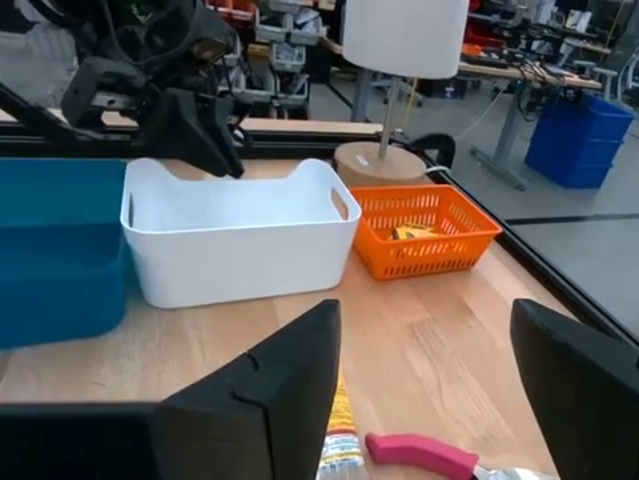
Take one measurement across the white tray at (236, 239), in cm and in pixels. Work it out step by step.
Physical size: about 17.8 cm
Edges: (125, 233), (353, 234)
Size in the image = sqrt((353 - 125)^2 + (234 - 233)^2) = 228 px
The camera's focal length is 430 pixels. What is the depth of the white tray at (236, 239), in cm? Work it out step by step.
Distance = focal length * physical size / size in the image = 430 * 17.8 / 228 = 33.6 cm
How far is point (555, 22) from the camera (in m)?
4.776
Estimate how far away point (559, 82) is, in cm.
268.2
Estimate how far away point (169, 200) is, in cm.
43.7
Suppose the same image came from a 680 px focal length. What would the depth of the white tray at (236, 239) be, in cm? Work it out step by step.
Distance = focal length * physical size / size in the image = 680 * 17.8 / 228 = 53.1 cm
